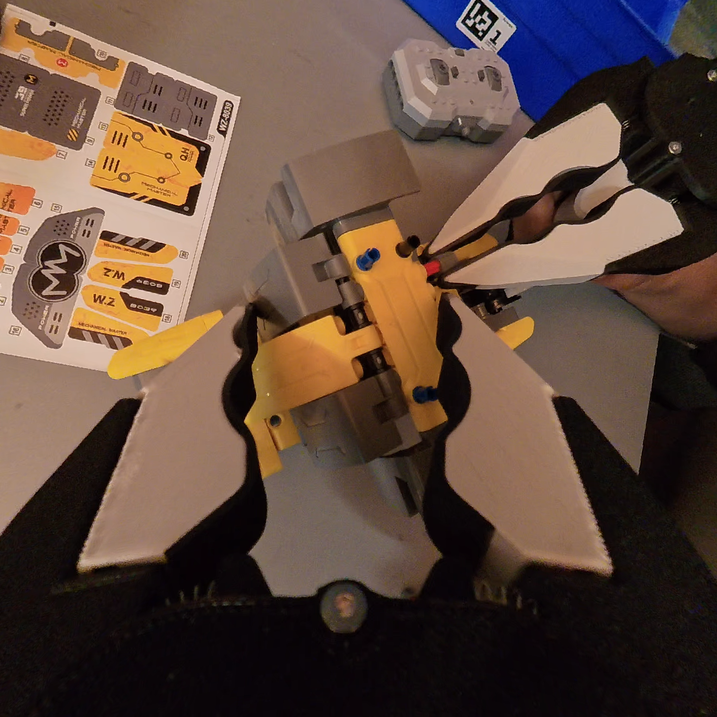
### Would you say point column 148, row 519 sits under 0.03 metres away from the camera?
No

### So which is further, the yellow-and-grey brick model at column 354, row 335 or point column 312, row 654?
yellow-and-grey brick model at column 354, row 335

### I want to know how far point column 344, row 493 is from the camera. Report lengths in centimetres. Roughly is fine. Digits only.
25

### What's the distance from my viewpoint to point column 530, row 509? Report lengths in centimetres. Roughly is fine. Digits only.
7

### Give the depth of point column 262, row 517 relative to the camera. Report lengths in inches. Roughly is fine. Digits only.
3

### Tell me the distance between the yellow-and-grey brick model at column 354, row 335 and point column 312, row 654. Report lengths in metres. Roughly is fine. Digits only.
0.10

